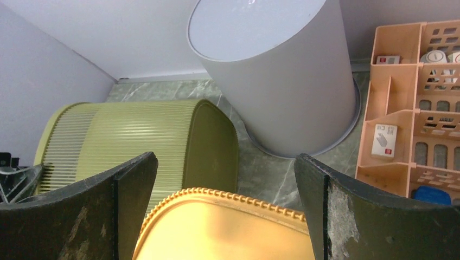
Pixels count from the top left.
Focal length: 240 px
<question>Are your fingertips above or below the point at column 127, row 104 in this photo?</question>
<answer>below</answer>
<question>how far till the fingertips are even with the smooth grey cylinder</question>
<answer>approximately 14.5 cm</answer>
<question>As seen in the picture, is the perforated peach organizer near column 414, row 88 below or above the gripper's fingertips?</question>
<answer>above</answer>
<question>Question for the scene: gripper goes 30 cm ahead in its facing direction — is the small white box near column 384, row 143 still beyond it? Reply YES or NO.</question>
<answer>NO</answer>
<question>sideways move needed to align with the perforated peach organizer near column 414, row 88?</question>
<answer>right 26.7 cm</answer>
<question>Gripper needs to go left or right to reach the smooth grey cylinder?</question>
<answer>right</answer>
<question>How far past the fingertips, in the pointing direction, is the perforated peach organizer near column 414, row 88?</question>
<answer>approximately 18.2 cm</answer>
